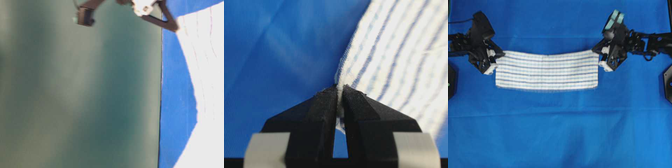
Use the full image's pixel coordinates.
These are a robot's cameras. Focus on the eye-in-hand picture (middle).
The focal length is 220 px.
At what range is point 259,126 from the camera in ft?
0.692

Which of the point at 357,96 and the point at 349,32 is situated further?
the point at 349,32

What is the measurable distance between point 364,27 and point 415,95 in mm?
86

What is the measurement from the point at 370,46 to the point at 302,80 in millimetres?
74

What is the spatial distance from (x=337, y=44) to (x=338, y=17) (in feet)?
0.091

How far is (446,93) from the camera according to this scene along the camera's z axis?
22.9 centimetres

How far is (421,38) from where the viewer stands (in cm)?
22.7

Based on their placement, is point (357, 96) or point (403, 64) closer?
point (357, 96)

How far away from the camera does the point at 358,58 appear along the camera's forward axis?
215 mm

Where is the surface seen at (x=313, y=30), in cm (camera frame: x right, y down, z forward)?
(-1.8, -5.1, 22.0)

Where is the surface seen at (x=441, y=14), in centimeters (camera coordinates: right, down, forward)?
(11.3, -7.0, 22.8)

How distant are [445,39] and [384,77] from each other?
76 millimetres

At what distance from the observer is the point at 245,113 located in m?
0.210

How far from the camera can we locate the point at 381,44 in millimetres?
222

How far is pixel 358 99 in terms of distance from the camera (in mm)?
116

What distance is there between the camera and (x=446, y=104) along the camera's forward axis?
229mm
